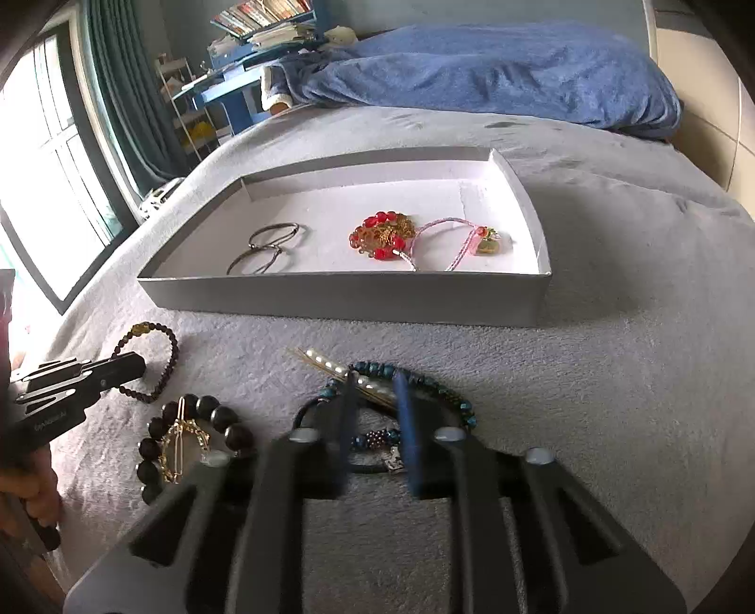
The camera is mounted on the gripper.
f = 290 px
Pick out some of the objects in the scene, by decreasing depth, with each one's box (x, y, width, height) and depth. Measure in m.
- blue desk: [193, 40, 131, 94], 1.004 m
- silver bangle: [226, 222, 75, 54], 0.227 m
- red beaded bracelet: [349, 211, 66, 49], 0.203 m
- pink braided bracelet: [392, 217, 107, 55], 0.189 m
- dark red beaded bracelet: [111, 322, 68, 81], 0.164 m
- gray cardboard box lid: [138, 146, 413, 180], 0.137 m
- blue beaded bracelet: [349, 361, 128, 69], 0.137 m
- black beaded bracelet: [136, 394, 119, 110], 0.113 m
- black beaded bracelet: [293, 361, 184, 112], 0.112 m

